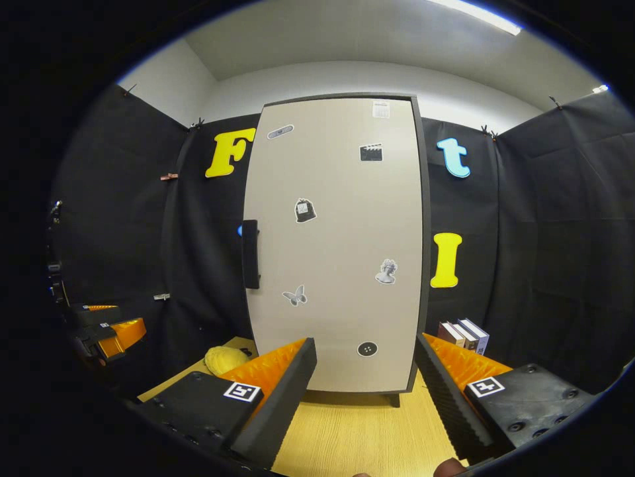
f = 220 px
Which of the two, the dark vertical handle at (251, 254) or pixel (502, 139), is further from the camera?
That would be pixel (502, 139).
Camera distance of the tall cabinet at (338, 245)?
Maybe 37.7 centimeters.
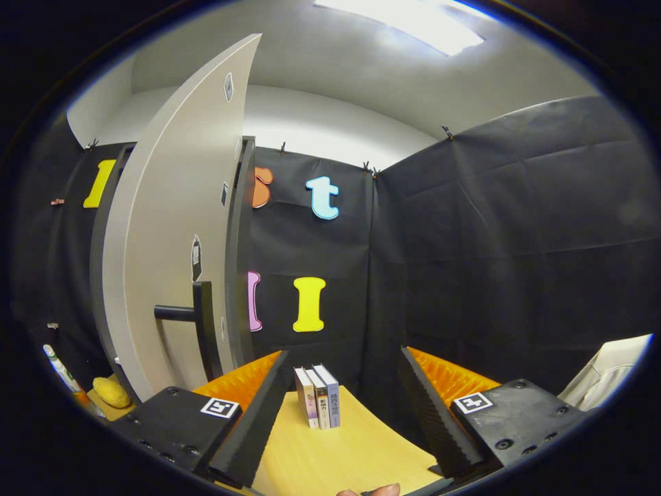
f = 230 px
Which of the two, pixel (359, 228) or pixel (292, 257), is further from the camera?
That would be pixel (359, 228).
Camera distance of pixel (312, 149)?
Maybe 119.1 centimeters.
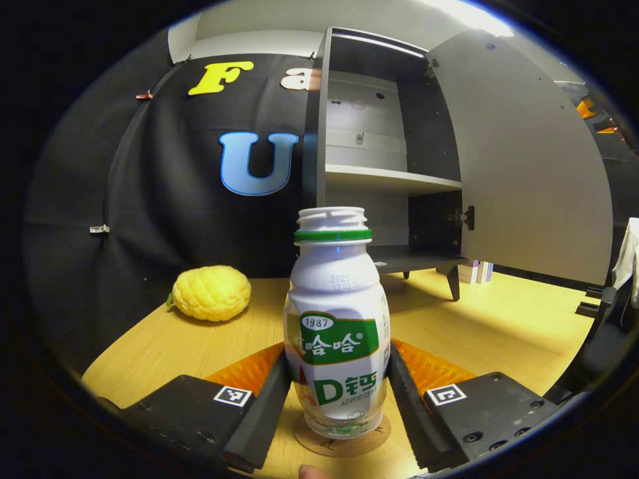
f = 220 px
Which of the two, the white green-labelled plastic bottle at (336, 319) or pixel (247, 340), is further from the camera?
That would be pixel (247, 340).
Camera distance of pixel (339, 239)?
Maybe 9.1 centimeters.
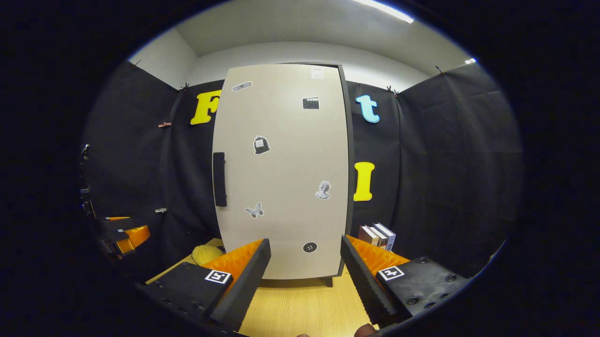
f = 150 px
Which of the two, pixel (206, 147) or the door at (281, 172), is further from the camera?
That would be pixel (206, 147).
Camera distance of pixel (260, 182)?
Maybe 33.3 centimeters.
